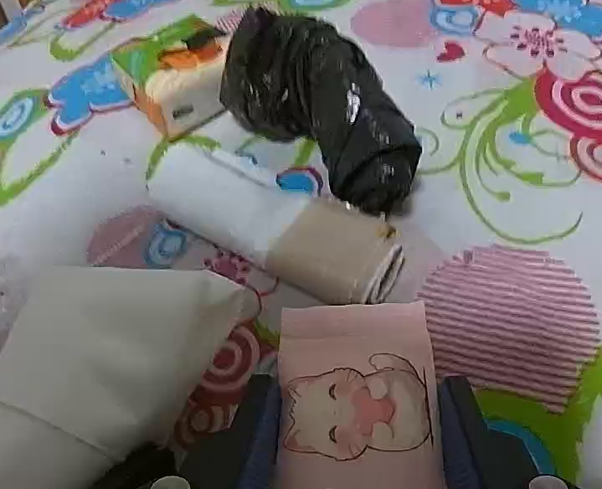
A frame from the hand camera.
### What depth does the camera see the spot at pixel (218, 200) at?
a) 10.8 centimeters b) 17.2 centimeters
b)

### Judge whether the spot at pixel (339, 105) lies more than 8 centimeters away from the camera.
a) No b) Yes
b)

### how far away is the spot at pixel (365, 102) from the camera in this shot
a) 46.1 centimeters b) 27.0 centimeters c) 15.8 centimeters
c)

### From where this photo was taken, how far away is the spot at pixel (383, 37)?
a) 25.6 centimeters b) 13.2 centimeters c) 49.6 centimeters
a)

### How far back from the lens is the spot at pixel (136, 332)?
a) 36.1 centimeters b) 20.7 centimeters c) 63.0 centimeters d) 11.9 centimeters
d)

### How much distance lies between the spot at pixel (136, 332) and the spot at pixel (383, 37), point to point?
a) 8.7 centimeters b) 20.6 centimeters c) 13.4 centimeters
b)

